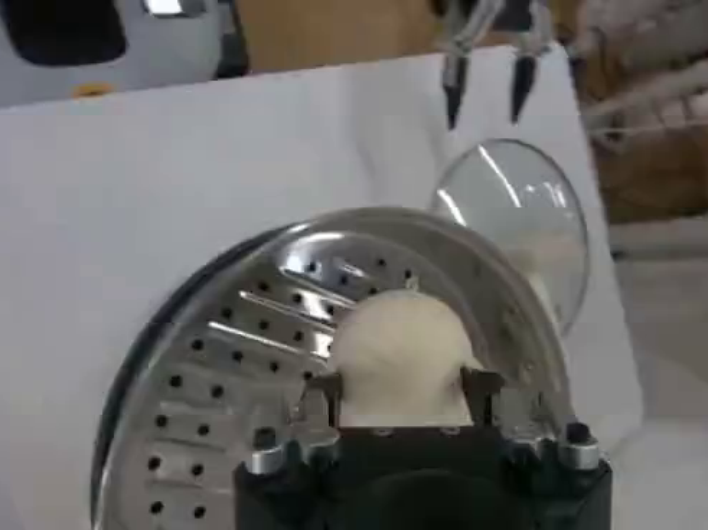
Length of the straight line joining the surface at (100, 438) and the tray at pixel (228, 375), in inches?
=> about 2.8 in
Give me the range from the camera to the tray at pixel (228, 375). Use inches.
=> about 11.3 in
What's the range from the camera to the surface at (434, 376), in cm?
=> about 18.9 cm
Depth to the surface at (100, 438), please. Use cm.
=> about 25.3 cm
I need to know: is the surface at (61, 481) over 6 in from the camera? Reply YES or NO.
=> YES
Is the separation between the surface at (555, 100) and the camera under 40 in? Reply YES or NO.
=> YES
